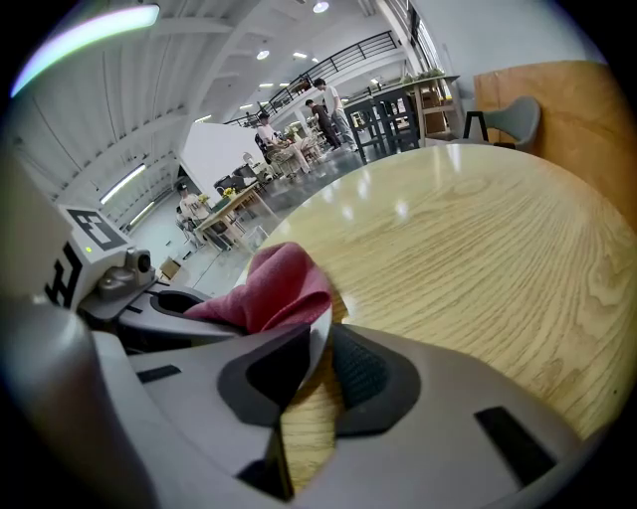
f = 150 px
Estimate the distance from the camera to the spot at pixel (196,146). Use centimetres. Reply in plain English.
The spot at pixel (196,146) has a depth from the camera of 302.5 cm.
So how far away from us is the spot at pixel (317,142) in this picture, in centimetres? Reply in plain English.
The spot at pixel (317,142) has a depth from the camera of 292.2 cm.
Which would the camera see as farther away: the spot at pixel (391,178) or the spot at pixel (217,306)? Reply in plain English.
In this photo, of the spot at pixel (391,178) and the spot at pixel (217,306), the more distant one is the spot at pixel (391,178).
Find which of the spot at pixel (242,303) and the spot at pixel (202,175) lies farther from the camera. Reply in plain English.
Depth comparison of the spot at pixel (242,303) and the spot at pixel (202,175): the farther is the spot at pixel (202,175).
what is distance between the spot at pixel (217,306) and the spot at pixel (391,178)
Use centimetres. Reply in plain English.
The straight-line distance between the spot at pixel (217,306) and the spot at pixel (391,178) is 28.9 cm.
